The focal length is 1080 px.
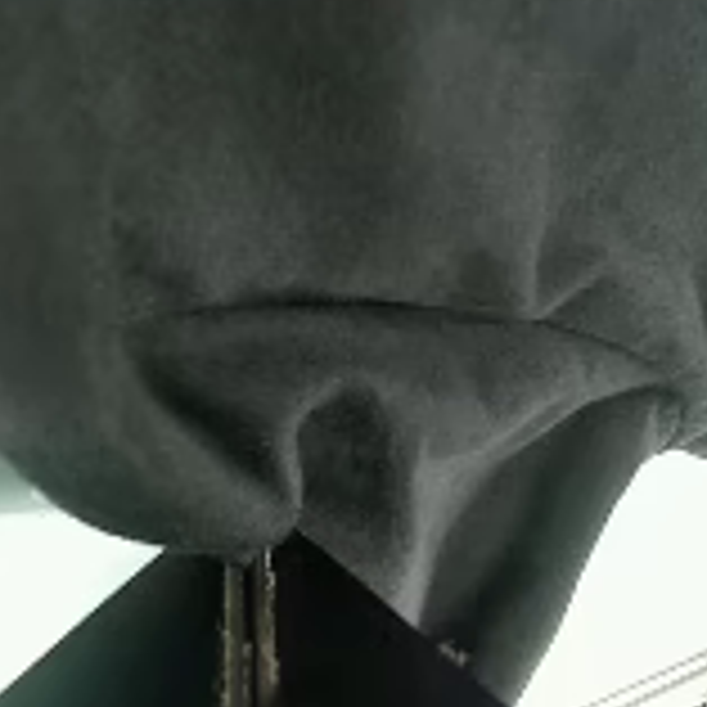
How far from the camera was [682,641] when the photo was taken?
0.407m

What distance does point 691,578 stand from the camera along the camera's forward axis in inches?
14.14

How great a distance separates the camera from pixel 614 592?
1.047ft

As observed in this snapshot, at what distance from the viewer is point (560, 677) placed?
0.343 m

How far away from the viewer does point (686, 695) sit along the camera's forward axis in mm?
471
